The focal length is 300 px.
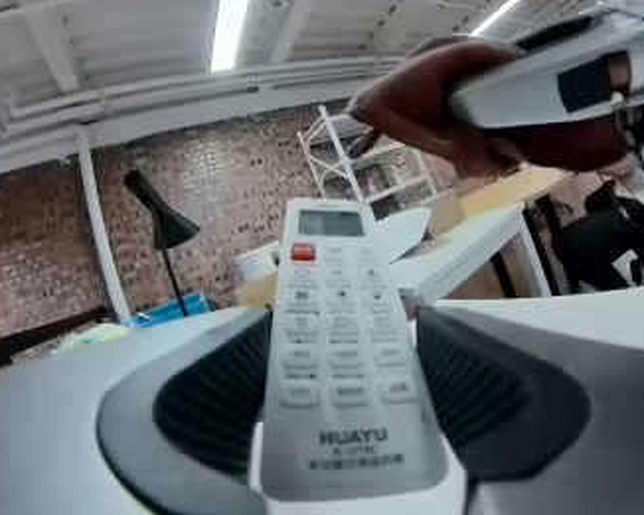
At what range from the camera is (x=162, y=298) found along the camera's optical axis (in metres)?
2.554

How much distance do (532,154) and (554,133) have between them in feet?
0.052

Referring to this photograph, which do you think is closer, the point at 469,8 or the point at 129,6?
the point at 129,6

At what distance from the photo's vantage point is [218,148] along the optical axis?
2803mm

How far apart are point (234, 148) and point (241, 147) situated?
8.6 cm

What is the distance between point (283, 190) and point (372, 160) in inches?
43.10

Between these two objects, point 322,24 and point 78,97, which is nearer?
point 78,97

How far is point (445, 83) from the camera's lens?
124 mm

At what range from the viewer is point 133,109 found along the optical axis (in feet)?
7.961

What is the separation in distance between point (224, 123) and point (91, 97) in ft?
4.334

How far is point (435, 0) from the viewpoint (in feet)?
7.431

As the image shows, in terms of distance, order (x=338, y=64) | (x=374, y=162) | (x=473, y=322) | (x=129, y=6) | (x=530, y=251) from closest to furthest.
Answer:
1. (x=473, y=322)
2. (x=530, y=251)
3. (x=129, y=6)
4. (x=338, y=64)
5. (x=374, y=162)

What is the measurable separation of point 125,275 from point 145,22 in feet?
7.058

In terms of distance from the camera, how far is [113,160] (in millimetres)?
2406

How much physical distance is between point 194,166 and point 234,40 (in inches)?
54.30

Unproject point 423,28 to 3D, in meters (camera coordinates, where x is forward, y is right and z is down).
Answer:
(3.121, 1.424, -3.045)

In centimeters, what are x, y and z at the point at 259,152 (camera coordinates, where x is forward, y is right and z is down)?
(297.4, -66.9, -107.7)

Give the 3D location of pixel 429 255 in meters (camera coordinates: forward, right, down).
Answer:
(0.914, 0.332, 0.004)

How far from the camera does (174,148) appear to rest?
263.2 cm

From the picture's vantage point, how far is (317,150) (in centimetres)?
324.0

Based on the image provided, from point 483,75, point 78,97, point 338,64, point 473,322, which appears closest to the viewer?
point 473,322

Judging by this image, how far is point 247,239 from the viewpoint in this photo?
2877 mm

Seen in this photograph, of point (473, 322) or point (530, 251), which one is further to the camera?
point (530, 251)
